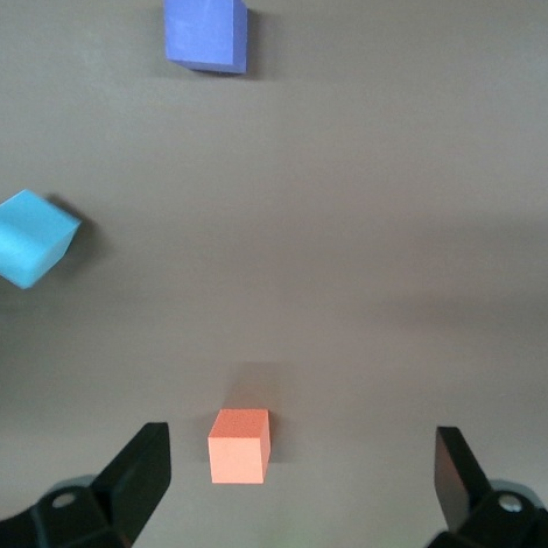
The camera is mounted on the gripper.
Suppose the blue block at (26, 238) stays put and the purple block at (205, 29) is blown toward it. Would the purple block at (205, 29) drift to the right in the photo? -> no
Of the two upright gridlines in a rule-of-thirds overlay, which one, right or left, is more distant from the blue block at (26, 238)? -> right
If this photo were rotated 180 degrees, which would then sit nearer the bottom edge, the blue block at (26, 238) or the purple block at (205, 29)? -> the purple block
